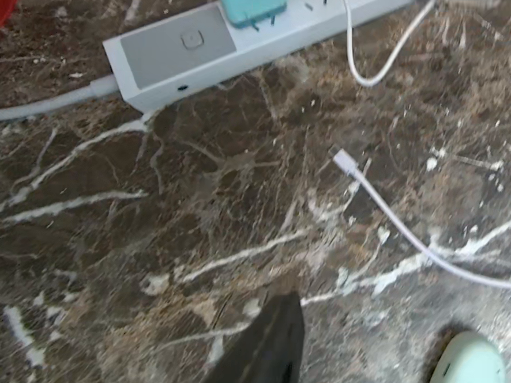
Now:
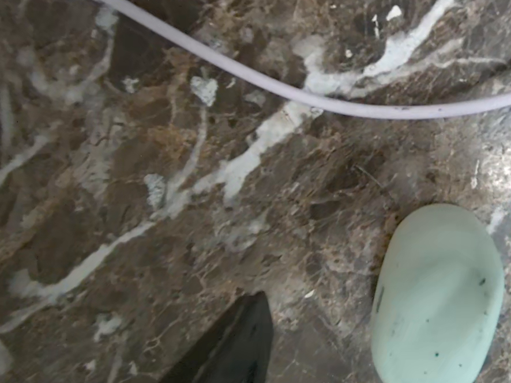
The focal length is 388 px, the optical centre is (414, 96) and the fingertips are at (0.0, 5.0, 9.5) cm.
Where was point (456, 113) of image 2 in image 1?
[496, 284]
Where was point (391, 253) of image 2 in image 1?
[451, 349]
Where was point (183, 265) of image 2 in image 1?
[338, 324]
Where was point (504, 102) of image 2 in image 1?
out of view
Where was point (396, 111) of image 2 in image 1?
[467, 274]
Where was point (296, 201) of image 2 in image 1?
[406, 307]
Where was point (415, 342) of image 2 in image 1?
out of view
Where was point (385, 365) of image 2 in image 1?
out of view
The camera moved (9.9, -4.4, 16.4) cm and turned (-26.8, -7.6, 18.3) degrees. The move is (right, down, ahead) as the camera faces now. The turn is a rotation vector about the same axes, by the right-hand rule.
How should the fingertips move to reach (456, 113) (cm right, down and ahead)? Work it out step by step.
Match in image 1: (496, 284)
Lens distortion: small
Without the rotation = (496, 284) rotated by (26.8, 7.6, -18.3) degrees = (567, 55)
Disparity in x = 567 − 456 = 111 px
Pixels from centre = 567 − 414 = 153 px
Depth = (focal length × move right − pixels from centre × move ahead) / disparity = (388 × 9.9 − 153 × 16.4) / 111 = (3841.2 − 2509.2) / 111 = 1332 / 111 = 12.0 cm
Right of the camera = (x − centre x) × depth / focal length = (456 − 414) × 12.0 / 388 = 1.3 cm
Down from the camera = (y − centre y) × depth / focal length = (113 − 96) × 12.0 / 388 = 0.5 cm
Offset = (right, down, depth) − fingertips = (1.3, 0.5, 12.0) − (0.0, 5.0, 9.5) = (1.3, -4.5, 2.5) cm
Would the fingertips close on that exact spot? no
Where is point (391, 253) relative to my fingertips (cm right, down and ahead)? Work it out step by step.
Match in image 1: (451, 349)
Lens distortion: small
Without the rotation = (451, 349) rotated by (26.8, 7.6, -18.3) degrees = (536, 117)
Disparity in x = 536 − 391 = 145 px
Pixels from centre = 536 − 414 = 122 px
Depth = (focal length × move right − pixels from centre × move ahead) / disparity = (388 × 9.9 − 122 × 16.4) / 145 = (3841.2 − 2000.8) / 145 = 1840.4 / 145 = 12.7 cm
Right of the camera ≈ -0.8 cm
Down from the camera ≈ 4.8 cm
Offset = (right, down, depth) − fingertips = (-0.8, 4.8, 12.7) − (0.0, 5.0, 9.5) = (-0.8, -0.2, 3.2) cm
Would the fingertips close on that exact spot? no
